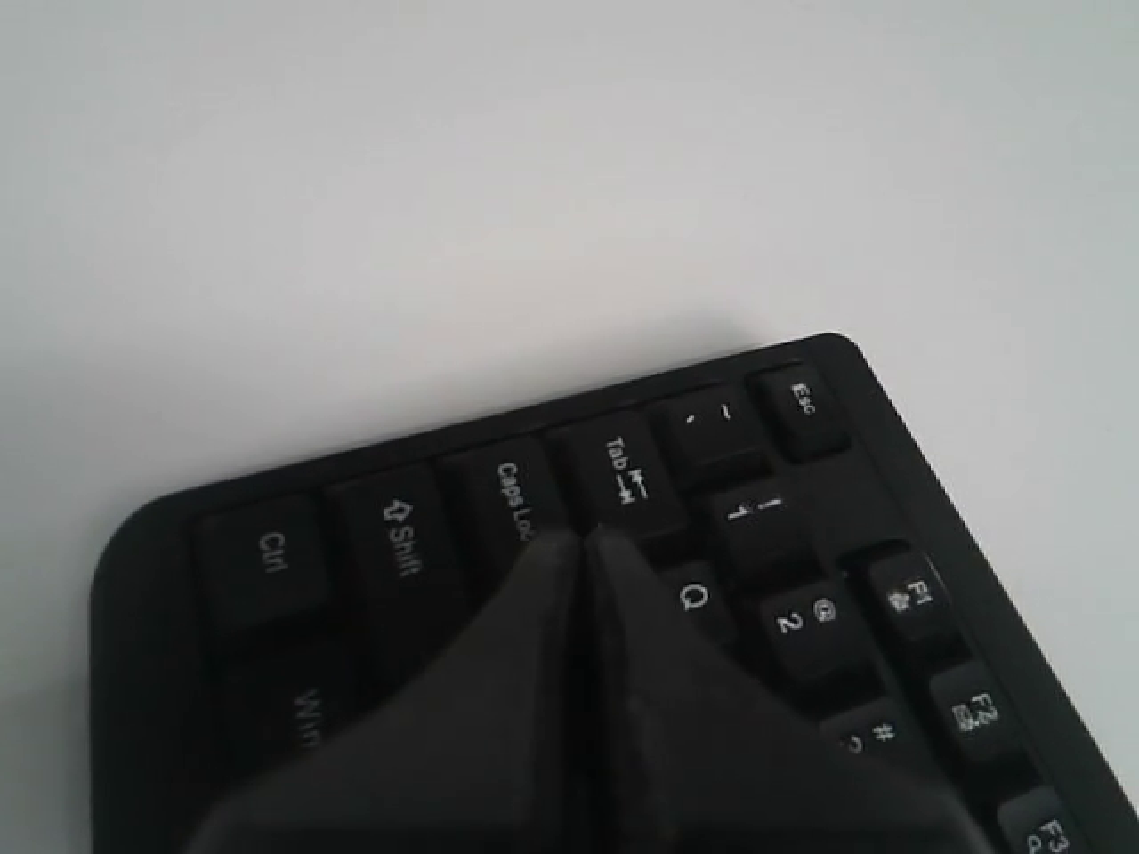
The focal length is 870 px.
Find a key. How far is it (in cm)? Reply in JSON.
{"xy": [262, 555], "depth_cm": 13.0}
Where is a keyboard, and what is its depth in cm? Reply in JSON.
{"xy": [267, 604], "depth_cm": 12.7}
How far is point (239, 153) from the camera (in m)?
0.191
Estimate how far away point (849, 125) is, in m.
0.231
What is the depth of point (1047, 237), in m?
0.219
